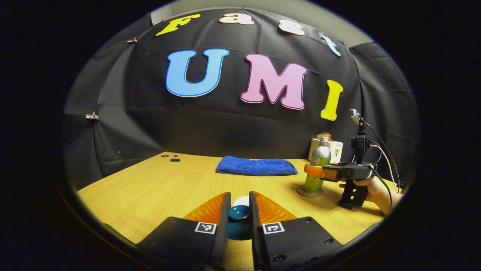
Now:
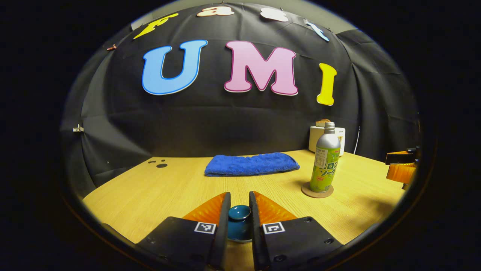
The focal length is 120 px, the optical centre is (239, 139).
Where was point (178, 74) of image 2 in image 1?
[201, 80]
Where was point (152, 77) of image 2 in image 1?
[175, 79]
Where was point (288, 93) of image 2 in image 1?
[295, 107]
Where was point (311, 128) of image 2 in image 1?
[312, 140]
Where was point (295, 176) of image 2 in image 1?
[293, 179]
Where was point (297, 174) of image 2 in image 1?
[294, 178]
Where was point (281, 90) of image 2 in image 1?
[289, 104]
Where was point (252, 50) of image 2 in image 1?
[268, 64]
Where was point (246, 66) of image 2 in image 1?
[261, 79]
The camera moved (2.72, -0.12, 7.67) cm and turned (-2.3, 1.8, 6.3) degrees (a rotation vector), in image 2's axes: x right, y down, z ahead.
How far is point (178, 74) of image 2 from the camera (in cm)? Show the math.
In image 1: (201, 80)
Lens distortion: too large to triangulate
Depth: about 41.1 cm
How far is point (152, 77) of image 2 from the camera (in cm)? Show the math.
In image 1: (175, 79)
Lens distortion: too large to triangulate
Depth: about 37.8 cm
